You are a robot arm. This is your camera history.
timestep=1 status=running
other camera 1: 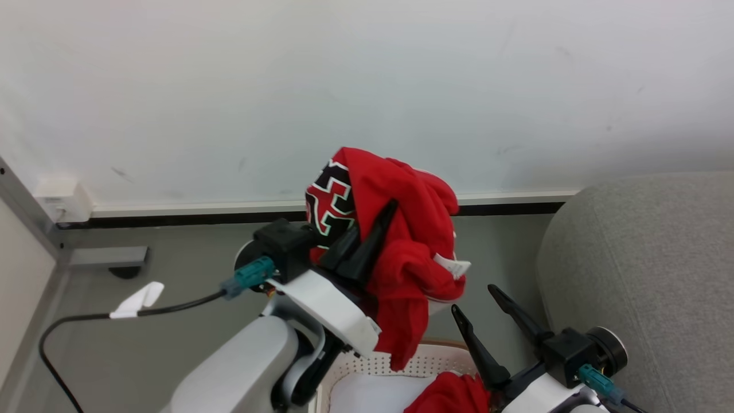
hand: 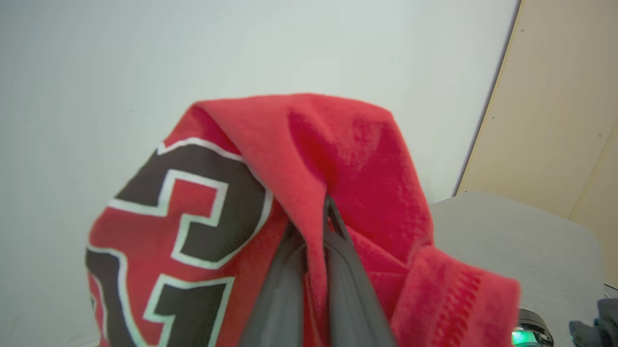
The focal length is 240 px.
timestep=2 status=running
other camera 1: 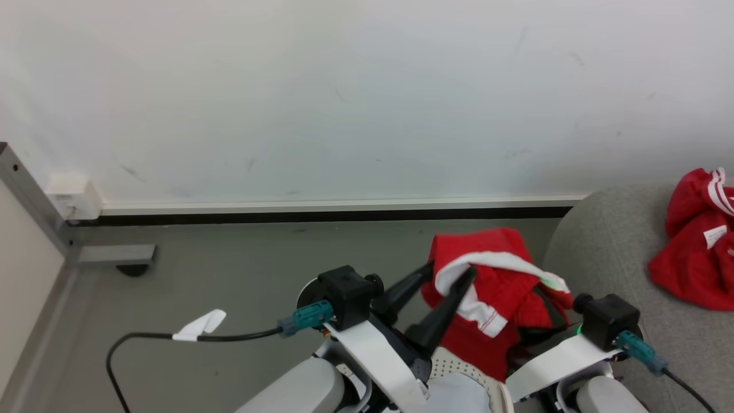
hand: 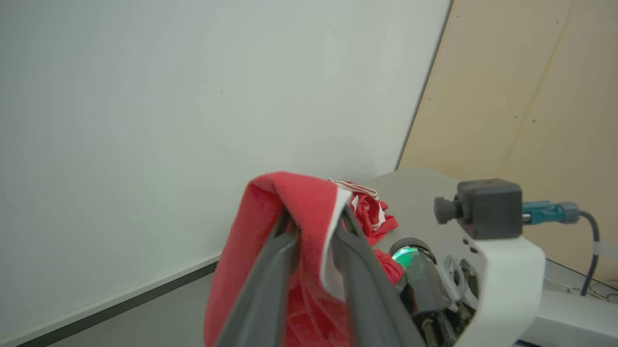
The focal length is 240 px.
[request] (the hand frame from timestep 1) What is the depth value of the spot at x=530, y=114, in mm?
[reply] 1144 millimeters
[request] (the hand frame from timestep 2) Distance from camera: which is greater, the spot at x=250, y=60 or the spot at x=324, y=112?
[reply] The spot at x=324, y=112
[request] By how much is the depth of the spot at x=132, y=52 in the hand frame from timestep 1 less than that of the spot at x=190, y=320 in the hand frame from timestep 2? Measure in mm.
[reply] 239 millimeters
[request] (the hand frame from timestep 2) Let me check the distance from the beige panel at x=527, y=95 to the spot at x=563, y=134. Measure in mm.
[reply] 247 millimeters
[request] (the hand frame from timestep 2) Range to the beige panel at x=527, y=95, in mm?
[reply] 1109 millimeters
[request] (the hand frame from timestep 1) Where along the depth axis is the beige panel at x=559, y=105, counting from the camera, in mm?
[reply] 1054 millimeters
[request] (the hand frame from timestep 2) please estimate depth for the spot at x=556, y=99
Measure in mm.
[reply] 1047 millimeters
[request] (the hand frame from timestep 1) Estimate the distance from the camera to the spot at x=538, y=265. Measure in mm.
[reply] 555 millimeters
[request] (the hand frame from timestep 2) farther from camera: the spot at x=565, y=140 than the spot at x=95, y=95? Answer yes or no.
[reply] Yes
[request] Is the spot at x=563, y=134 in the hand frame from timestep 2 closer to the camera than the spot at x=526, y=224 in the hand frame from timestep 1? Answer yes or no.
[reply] No
